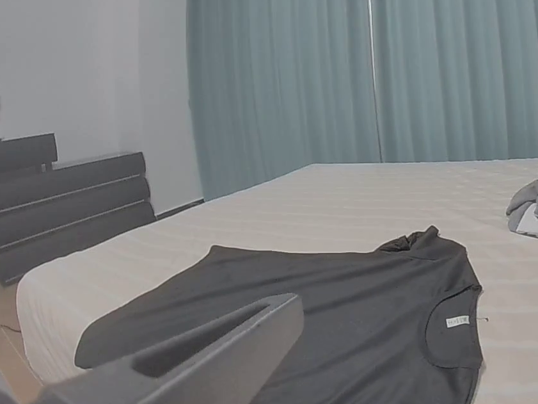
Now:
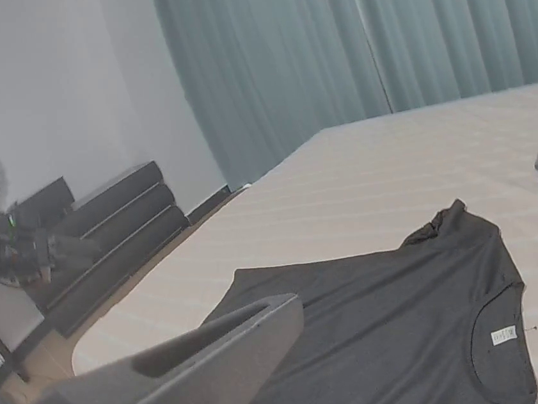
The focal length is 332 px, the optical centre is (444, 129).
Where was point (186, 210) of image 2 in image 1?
[157, 210]
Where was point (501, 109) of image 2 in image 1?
[483, 173]
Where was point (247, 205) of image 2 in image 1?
[229, 205]
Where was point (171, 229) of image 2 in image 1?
[138, 220]
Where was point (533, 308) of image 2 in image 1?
[487, 306]
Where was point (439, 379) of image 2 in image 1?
[392, 347]
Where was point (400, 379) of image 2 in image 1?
[355, 342]
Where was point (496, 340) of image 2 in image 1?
[450, 323]
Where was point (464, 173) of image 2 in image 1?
[442, 211]
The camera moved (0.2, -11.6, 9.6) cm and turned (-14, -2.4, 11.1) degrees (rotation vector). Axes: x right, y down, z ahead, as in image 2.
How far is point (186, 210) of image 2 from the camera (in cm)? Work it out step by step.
Same point in image 1: (157, 210)
Lens distortion: too large to triangulate
Estimated depth ≈ 205.3 cm
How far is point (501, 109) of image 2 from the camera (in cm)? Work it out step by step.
Same point in image 1: (483, 173)
Lens distortion: small
Corrected for the turn = (483, 173) rotated by (14, 2.4, -11.1) degrees = (497, 82)
Parallax in y = 82 - 109 = -27 px
Pixels from centre = 82 - 129 = -47 px
Depth = (focal length × move down - pixels from centre × move ahead) / parallax = (332 × (-11.6) - (-47) × 9.6) / (-27) = (-3851.2 - (-451.2)) / (-27) = -3400 / (-27) = 125.9 cm
